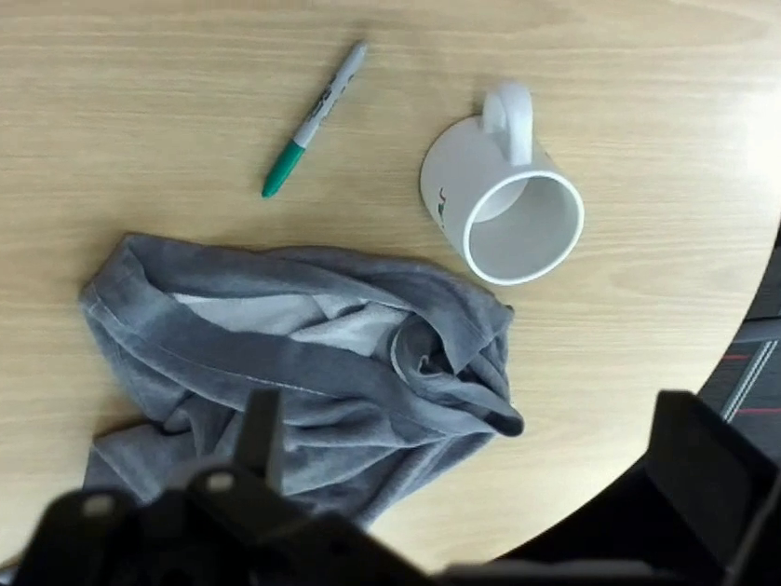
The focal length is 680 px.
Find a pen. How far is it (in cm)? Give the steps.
Pixel: (295, 147)
Edges: (263, 195), (365, 43)
Span in the image = sqrt((365 - 263)**2 + (195 - 43)**2) = 183 px
Actual span ~ 13.3 cm
Depth = focal length * actual span / span in the image = 680 * 13.3 / 183 = 49.4 cm
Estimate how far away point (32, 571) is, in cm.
9.3
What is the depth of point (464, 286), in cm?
59.0
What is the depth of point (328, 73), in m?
0.494
